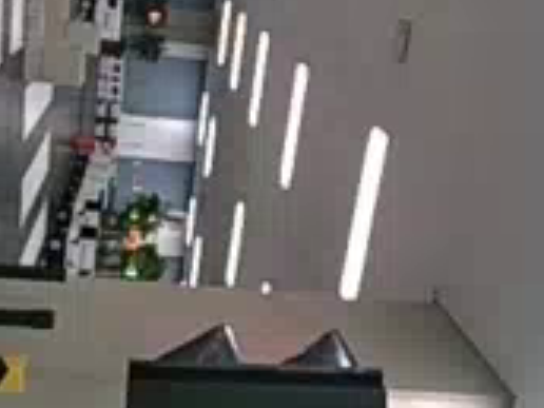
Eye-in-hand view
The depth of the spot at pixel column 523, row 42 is 296 centimetres.
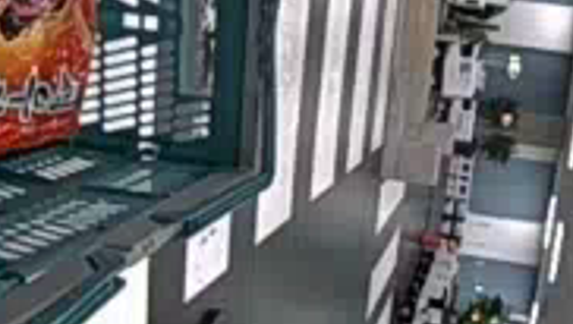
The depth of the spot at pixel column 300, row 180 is 398 centimetres.
